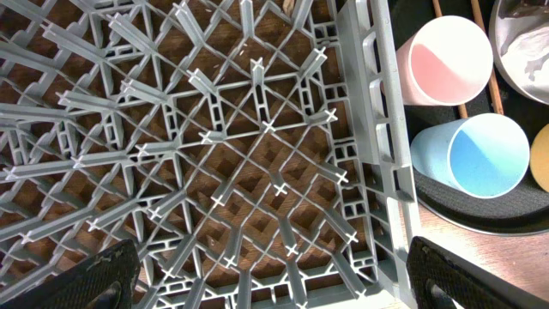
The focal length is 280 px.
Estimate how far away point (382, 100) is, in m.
0.28
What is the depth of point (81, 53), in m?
0.27
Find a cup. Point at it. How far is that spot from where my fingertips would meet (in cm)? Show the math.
Where the fingertips would meet: pixel (272, 253), depth ≈ 9.5 cm
Cup: pixel (469, 151), depth ≈ 29.4 cm
Ahead = object depth − fingertip depth = 29.4 − 9.5 = 19.9 cm
Right of the fingertips ≈ 20.8 cm
Down from the fingertips ≈ -3.8 cm
Total distance = √(ahead² + right² + down²) = √(19.9² + 20.8² + (-3.8)²) = 29.0 cm
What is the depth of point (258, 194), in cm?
32.0
